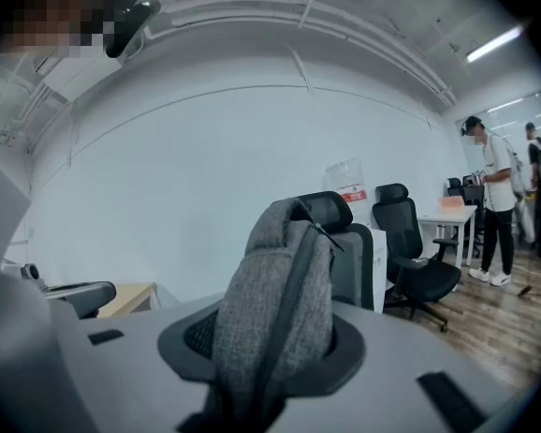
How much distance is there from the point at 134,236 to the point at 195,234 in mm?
497

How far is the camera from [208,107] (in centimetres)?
84.6

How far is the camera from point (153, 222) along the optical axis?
789mm

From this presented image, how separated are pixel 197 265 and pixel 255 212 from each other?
0.530 m

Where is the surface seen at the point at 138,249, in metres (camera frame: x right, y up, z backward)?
(-0.954, -0.231, -0.765)

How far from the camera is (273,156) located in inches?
36.30

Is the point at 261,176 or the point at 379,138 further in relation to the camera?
the point at 379,138

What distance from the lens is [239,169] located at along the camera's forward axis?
2.907 feet

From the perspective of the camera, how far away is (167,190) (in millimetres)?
807

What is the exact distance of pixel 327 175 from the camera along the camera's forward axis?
0.875m

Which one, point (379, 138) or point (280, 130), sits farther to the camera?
point (379, 138)

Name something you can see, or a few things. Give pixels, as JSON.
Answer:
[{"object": "bag", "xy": [277, 294]}, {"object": "standing person", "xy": [496, 205]}]

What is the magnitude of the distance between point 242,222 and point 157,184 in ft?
2.146

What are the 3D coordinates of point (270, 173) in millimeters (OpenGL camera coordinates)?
(-2, 282, -918)

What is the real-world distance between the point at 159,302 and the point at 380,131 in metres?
2.413

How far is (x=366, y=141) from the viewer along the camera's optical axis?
41.34 inches

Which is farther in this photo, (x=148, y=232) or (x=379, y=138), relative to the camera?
(x=379, y=138)

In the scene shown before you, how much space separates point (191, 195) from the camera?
836 mm
